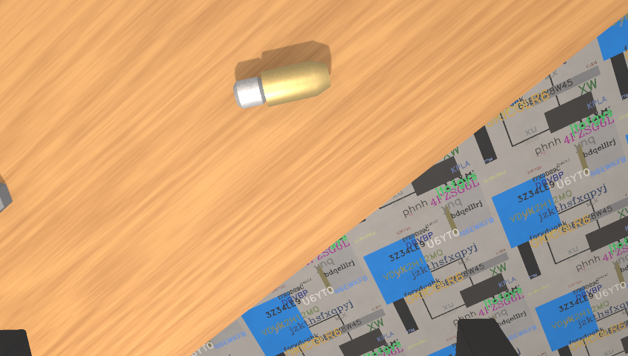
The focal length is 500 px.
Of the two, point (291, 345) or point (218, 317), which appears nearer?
point (218, 317)

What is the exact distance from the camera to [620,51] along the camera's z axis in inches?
41.20

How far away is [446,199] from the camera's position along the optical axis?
1.12 meters

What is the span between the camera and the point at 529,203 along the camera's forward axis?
1135mm

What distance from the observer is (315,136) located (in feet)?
0.83

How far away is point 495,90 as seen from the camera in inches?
9.91

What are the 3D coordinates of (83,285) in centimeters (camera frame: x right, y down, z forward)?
(-12.4, 5.8, 27.0)

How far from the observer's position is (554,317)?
1.23 meters

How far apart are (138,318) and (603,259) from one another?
1208 mm

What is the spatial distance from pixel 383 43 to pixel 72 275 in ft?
0.66

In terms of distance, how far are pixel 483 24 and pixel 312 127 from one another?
3.80 inches

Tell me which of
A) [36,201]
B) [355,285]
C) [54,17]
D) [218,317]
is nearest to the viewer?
[54,17]

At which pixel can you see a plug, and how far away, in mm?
(283, 84), 228 mm

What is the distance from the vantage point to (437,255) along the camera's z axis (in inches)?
45.67

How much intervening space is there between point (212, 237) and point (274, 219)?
0.04 m

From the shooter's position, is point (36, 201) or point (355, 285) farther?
point (355, 285)

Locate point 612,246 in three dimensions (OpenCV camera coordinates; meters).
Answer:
(0.701, 0.161, 1.180)

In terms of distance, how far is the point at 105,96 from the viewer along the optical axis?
24.1 centimetres
